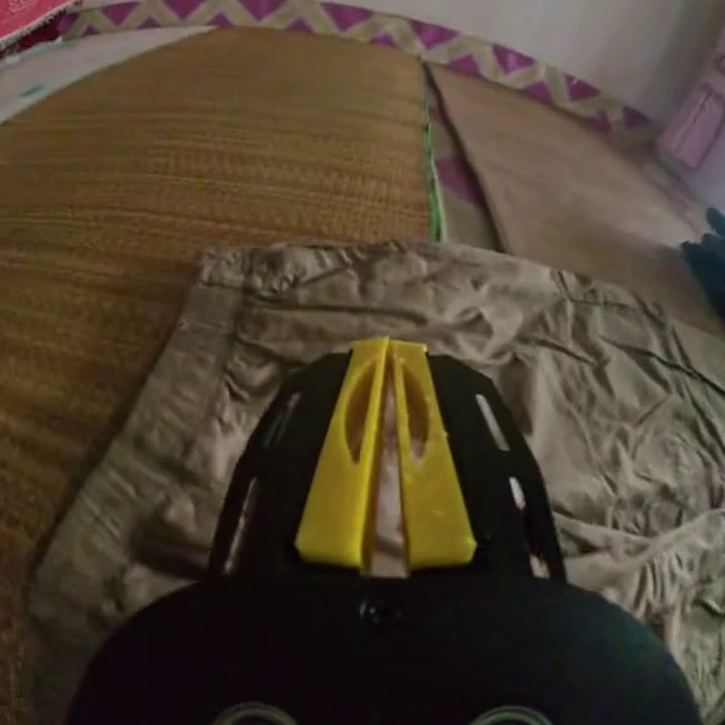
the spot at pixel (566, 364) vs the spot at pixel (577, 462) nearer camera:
The spot at pixel (577, 462).
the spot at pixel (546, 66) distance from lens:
125.1cm.
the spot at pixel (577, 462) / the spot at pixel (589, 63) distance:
208.9cm.
